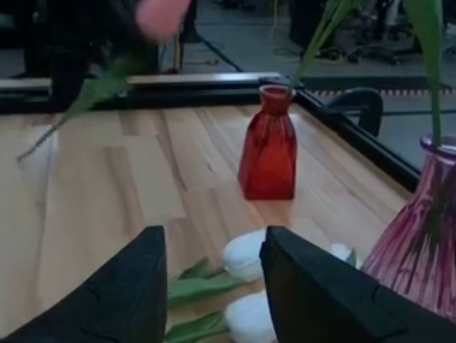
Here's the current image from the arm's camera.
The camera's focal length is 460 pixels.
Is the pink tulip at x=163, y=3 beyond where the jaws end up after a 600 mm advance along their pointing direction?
nope
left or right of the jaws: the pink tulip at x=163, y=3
For the pink tulip at x=163, y=3, it's left.
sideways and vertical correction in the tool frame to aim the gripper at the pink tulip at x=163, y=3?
It's 19 mm to the left and 49 mm up.
